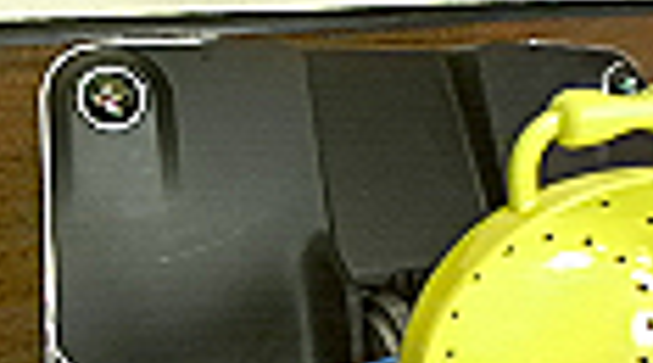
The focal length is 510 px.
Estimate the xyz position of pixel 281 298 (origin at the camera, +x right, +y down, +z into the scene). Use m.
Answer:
(-0.037, 0.097, 0.419)

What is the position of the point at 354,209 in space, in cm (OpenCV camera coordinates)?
(2.7, 2.7, 49.3)

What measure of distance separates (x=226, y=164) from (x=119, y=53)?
0.424 feet

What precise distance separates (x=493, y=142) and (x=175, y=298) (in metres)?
0.345

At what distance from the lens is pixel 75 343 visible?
0.376 m

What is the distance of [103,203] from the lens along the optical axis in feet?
1.317

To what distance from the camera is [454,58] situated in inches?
22.32

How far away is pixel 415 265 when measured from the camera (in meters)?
0.489

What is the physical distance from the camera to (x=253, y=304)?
16.25 inches

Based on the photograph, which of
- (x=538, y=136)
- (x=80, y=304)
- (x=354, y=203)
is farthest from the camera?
(x=354, y=203)

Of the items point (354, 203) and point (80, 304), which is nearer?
point (80, 304)

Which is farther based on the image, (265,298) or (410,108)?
(410,108)

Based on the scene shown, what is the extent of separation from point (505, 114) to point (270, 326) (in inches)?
12.78

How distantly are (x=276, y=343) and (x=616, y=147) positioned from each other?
0.436 m

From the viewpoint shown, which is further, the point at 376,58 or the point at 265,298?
the point at 376,58

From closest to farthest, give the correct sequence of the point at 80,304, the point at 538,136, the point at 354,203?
the point at 538,136 < the point at 80,304 < the point at 354,203

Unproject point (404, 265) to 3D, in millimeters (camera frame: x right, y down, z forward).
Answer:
(74, 80, 486)

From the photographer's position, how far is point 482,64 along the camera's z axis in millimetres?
544

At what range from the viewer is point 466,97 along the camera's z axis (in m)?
0.553

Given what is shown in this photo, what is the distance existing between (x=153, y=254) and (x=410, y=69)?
0.334 m

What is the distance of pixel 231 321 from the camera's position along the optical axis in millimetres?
405

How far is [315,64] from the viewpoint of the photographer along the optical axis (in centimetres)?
53.2

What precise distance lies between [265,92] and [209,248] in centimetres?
15.0
